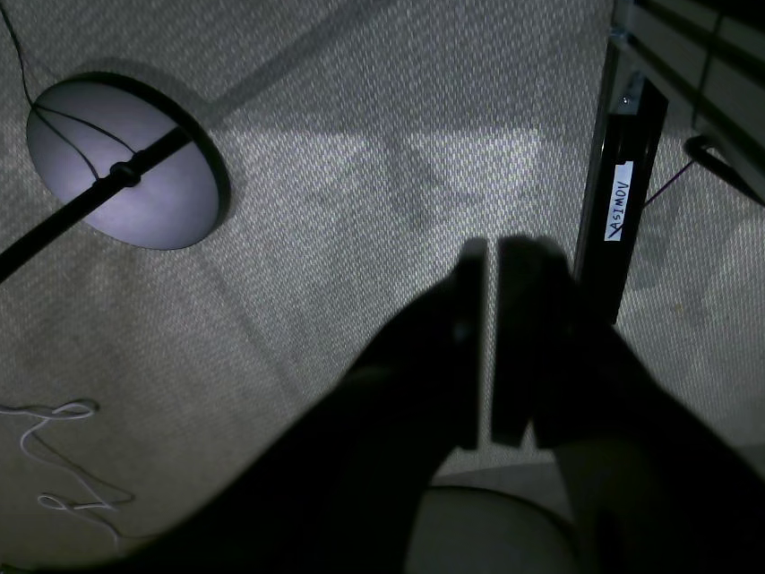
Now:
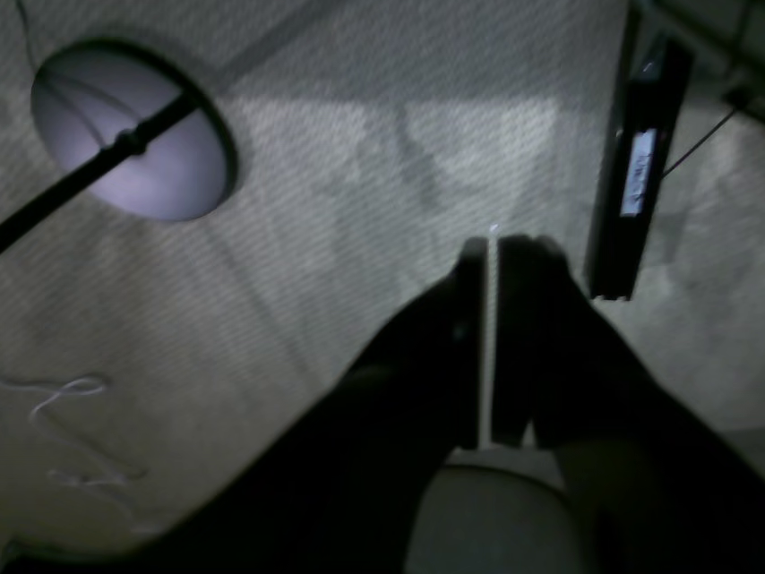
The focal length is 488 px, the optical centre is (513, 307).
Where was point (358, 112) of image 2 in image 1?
[348, 142]
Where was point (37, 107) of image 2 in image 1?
[32, 139]
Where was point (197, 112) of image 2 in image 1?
[190, 144]
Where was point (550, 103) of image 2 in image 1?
[534, 134]
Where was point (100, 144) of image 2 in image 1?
[95, 176]
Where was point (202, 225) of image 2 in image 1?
[194, 252]
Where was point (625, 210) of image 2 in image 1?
[608, 237]
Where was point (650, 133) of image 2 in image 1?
[629, 165]
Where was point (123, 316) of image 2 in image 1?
[114, 341]
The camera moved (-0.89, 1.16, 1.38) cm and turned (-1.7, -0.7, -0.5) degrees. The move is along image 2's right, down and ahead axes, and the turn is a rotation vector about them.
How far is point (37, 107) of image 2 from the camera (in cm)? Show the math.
Match in image 1: (32, 139)
Lens distortion: too large to triangulate
Estimated depth ~ 58.2 cm
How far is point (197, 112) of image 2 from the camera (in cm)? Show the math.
Match in image 1: (190, 144)
Lens distortion: small
With the camera's turn undone = (190, 144) rotated by (1.7, 0.7, 0.5) degrees = (197, 126)
Shift in y = 126 - 112 = 14 px
Pixels from centre = 126 - 307 = -181 px
Depth = (focal length * move down - pixels from centre * move ahead) / shift = (488 * 1.16 - (-181) * 1.38) / 14 = (566.08 - (-249.78)) / 14 = 815.86 / 14 = 58.3 cm
